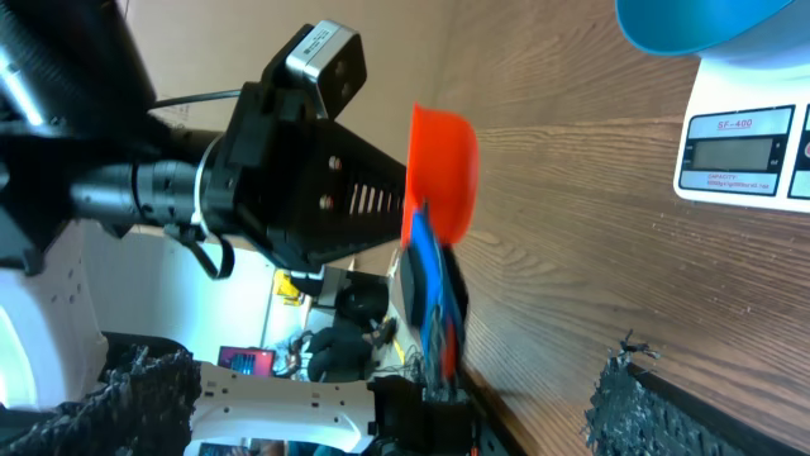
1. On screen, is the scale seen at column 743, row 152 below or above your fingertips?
above
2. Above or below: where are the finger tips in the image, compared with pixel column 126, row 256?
below
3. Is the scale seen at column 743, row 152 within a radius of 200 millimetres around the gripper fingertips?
no
